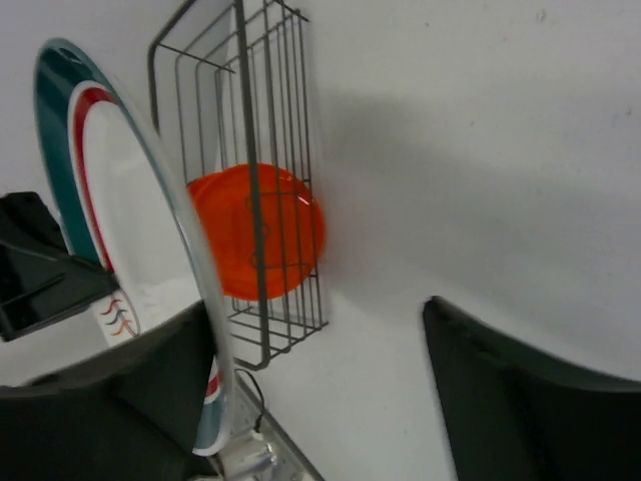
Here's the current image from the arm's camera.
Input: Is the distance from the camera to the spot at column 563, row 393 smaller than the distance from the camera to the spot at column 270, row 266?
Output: Yes.
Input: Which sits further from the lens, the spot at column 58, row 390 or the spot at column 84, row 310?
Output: spot at column 84, row 310
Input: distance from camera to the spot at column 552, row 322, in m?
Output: 0.279
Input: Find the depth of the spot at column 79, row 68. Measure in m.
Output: 0.184
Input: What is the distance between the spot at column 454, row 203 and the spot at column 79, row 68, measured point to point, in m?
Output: 0.272
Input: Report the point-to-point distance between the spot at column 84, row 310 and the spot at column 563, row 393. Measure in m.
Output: 0.286
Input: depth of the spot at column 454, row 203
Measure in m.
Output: 0.330
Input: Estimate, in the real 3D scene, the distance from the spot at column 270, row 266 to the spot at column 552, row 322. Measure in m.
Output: 0.265
